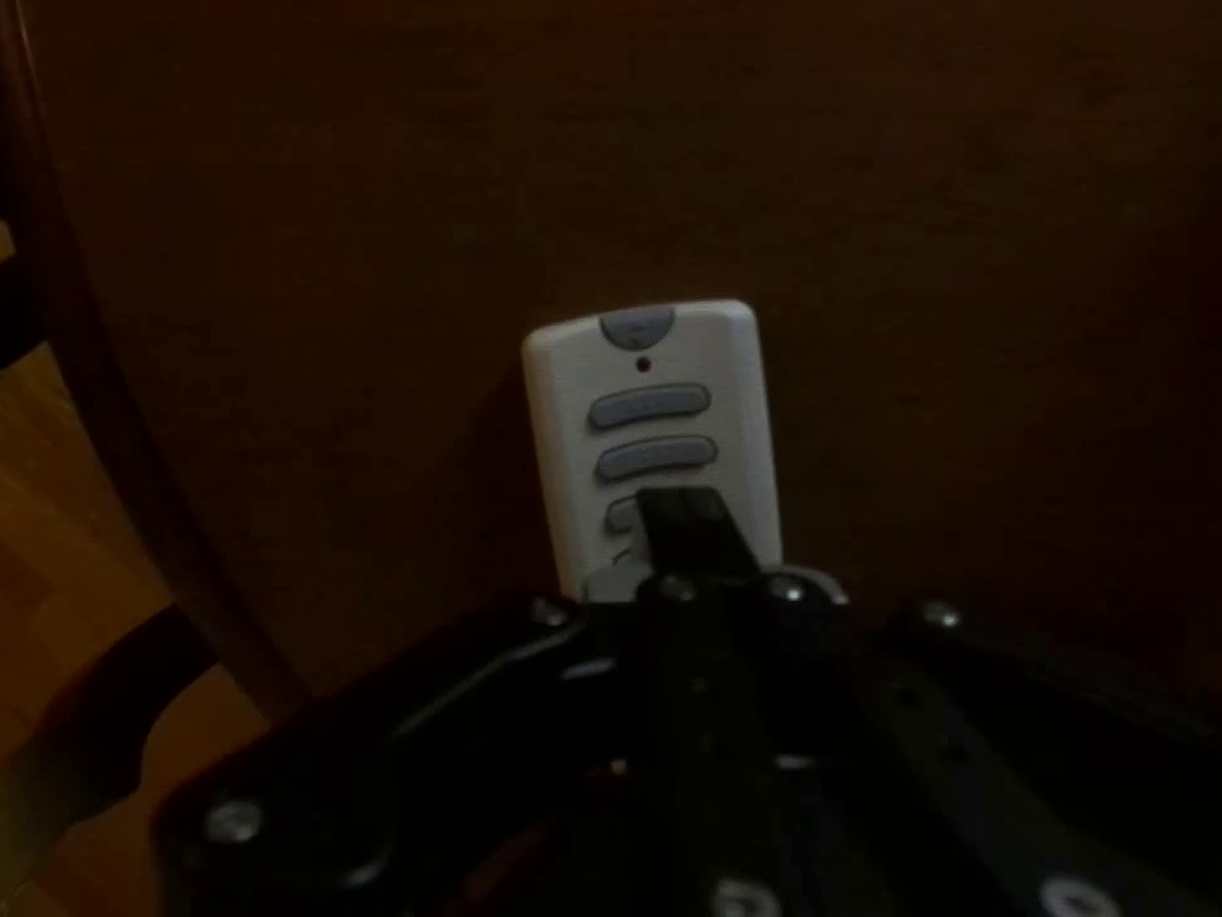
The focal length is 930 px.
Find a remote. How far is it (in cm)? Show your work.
Pixel: (653, 431)
Edge pixels: (539, 466), (770, 429)
Size in pixels = √((770 - 539)² + (466 - 429)²) = 234 px
Real size ≈ 5.0 cm
Distance from the camera = focal length · real size / size in pixels = 930 · 5.0 / 234 = 19.9 cm
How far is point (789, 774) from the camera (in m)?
0.10
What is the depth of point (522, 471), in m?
0.22
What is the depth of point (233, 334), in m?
0.22
